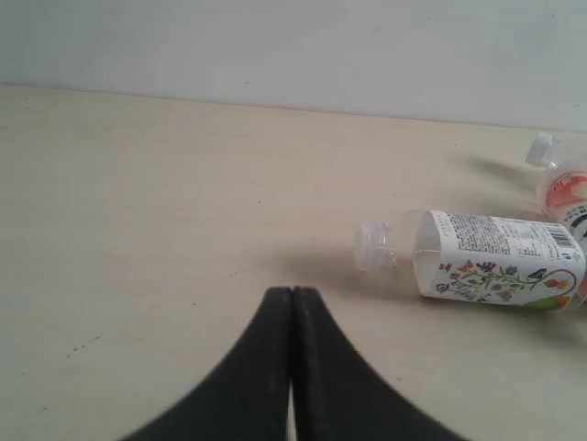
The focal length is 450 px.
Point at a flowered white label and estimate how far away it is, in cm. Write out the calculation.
Location: (495, 260)
Opposite edges: (495, 304), (504, 217)
Apparent size = sqrt((504 - 495)^2 + (304 - 217)^2) = 87 px
Actual size ≈ 6.9 cm
Depth = focal length * actual size / apparent size = 450 * 6.9 / 87 = 35.7 cm
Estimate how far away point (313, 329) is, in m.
0.092
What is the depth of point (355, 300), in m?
0.363
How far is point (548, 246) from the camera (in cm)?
34.4
